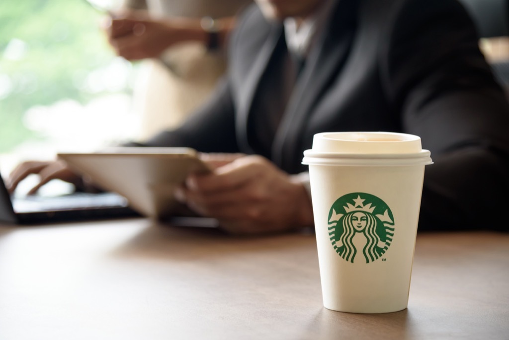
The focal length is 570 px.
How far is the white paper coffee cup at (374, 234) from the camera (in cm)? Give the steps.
Endpoints: (367, 131), (367, 314)
Actual size: about 16.5 cm
Size in pixels = 314 - 131 = 183 px
Distance = focal length * actual size / size in pixels = 570 * 16.5 / 183 = 51.4 cm
